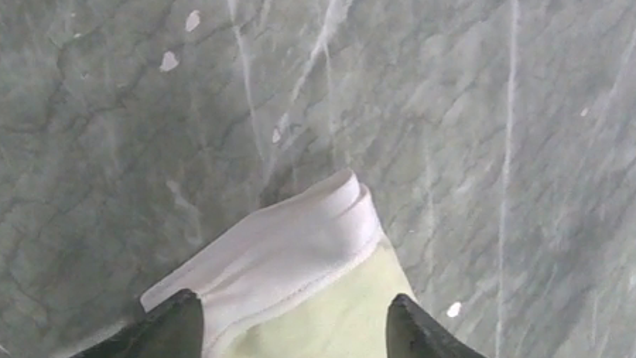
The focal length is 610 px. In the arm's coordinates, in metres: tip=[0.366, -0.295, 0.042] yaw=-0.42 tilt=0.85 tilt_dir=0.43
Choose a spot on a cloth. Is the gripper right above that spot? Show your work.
Cloth: pixel (294, 279)
Spot straight below the gripper: (251, 278)
Error right in the image ≈ 0.012 m
Error up in the image ≈ -0.002 m
Image right, in the arm's axes = (cos(yaw), sin(yaw)) = (cos(-0.42), sin(-0.42)) = (0.913, -0.408)
Image up, in the arm's axes = (-sin(yaw), cos(yaw)) = (0.408, 0.913)
Move = error right × image right + error up × image up = 0.012 × (0.913, -0.408) + (-0.002) × (0.408, 0.913) = (0.010, -0.007) m
New position = tip + move = (0.366, -0.295) + (0.010, -0.007) = (0.376, -0.302) m
Length of the move = √(0.010² + (-0.007)²) = 0.012 m
Lined up (within 0.02 m)? 0.012 < 0.02, so yes
